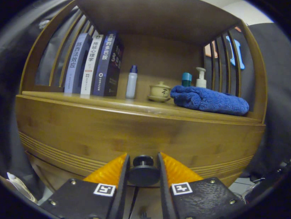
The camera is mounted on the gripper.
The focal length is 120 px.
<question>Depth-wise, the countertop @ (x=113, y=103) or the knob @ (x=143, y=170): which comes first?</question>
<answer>the knob</answer>
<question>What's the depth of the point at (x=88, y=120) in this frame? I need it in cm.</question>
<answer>about 13.0 cm</answer>
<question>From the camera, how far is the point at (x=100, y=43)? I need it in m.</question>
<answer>about 0.313 m</answer>
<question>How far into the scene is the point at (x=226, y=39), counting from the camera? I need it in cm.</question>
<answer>about 27.5 cm</answer>
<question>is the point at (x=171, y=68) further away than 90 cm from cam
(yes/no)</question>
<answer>no</answer>
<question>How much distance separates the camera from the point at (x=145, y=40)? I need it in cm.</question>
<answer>about 46.9 cm</answer>
